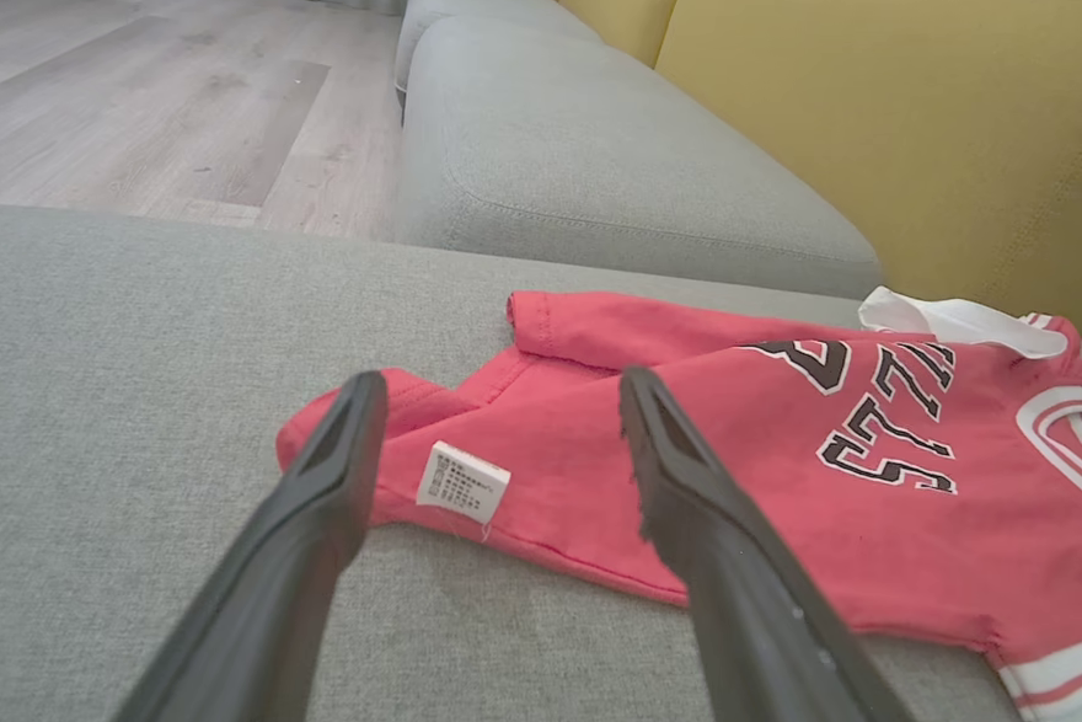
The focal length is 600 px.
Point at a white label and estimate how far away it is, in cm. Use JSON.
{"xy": [464, 481], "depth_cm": 18.6}
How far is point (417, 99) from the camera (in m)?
1.07
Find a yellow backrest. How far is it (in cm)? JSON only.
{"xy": [943, 112], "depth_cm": 71.0}
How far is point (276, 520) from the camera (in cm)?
7.3
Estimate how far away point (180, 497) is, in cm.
20.5
